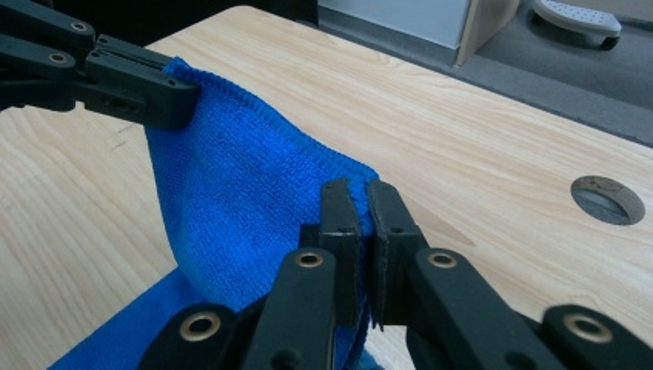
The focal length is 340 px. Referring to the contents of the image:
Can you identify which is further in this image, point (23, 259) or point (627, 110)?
point (627, 110)

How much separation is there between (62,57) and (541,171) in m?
0.326

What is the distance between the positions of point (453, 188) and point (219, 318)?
0.839ft

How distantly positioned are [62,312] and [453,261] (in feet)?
0.884

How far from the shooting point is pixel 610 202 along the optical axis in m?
0.263

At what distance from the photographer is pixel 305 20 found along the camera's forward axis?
1.614 meters

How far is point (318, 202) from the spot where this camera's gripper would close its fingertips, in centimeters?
1.9

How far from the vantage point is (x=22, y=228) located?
0.273 meters

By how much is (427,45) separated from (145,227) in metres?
1.483

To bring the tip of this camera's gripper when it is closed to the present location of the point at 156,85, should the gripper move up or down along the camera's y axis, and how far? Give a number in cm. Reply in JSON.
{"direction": "up", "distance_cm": 4.5}

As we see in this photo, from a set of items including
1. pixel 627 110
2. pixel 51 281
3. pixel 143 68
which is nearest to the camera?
pixel 143 68

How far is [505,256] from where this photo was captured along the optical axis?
23.7 cm

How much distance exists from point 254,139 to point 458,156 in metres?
0.237

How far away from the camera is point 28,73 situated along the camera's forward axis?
0.113m

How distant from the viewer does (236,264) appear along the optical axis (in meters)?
0.102

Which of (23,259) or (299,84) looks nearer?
(23,259)

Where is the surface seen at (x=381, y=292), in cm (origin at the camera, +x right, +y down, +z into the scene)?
(1.2, 2.4, 7.5)

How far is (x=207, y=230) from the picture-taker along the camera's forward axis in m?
0.116

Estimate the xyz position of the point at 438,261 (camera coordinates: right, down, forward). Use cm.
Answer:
(2.3, 1.6, 6.9)

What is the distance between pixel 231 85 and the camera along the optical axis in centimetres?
12.4

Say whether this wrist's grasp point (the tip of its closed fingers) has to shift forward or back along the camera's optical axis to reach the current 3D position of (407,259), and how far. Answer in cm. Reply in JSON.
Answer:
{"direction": "back", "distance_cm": 4.0}

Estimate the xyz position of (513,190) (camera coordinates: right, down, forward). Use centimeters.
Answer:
(15.5, 0.5, 27.4)

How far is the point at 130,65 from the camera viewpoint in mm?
128

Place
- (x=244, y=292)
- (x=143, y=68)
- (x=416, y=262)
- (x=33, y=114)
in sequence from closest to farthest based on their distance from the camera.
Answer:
1. (x=416, y=262)
2. (x=244, y=292)
3. (x=143, y=68)
4. (x=33, y=114)

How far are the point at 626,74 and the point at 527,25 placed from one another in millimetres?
498

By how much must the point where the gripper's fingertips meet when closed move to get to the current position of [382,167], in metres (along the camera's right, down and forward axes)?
(0.042, -0.022, 0.185)
